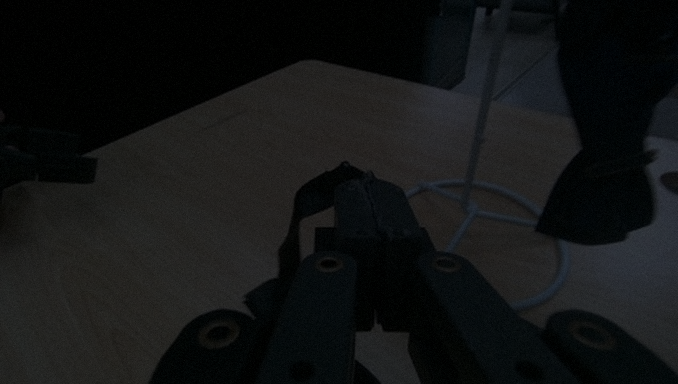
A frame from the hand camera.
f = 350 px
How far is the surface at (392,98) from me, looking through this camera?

19.0 inches.

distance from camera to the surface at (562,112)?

68.9 inches.

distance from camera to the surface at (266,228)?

11.7 inches.

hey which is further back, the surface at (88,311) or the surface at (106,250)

The surface at (106,250).

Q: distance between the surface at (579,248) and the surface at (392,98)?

11.9 inches.

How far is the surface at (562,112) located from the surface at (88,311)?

81.0 inches.

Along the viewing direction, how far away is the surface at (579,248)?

10.2 inches.

